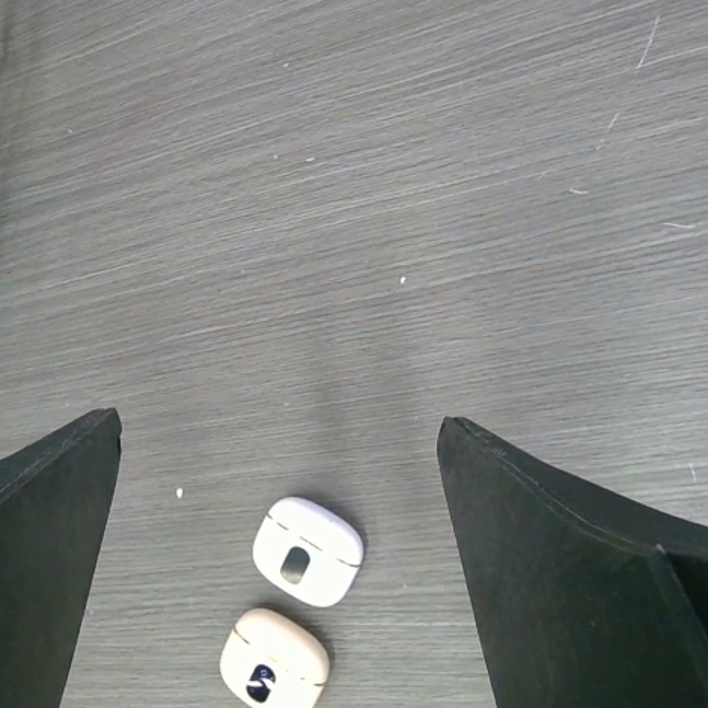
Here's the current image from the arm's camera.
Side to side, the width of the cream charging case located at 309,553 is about 2 inches.
